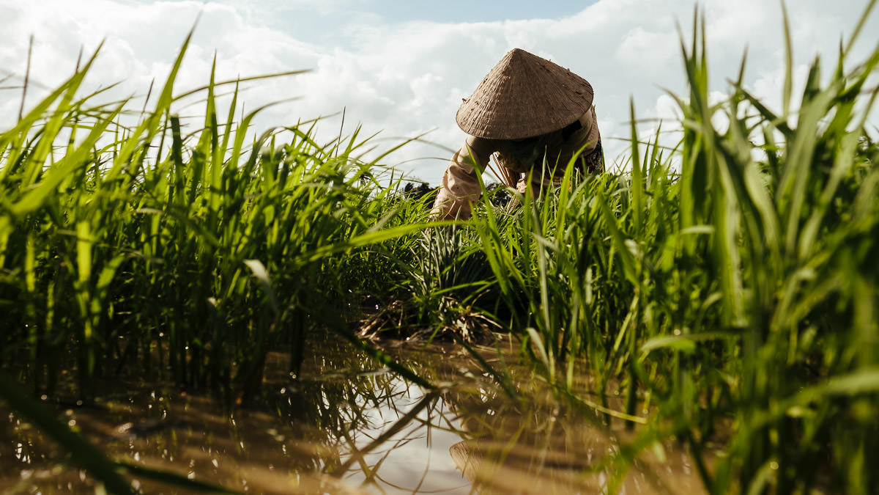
Along its longest axis, the conical straw hat measures 0.41 meters.
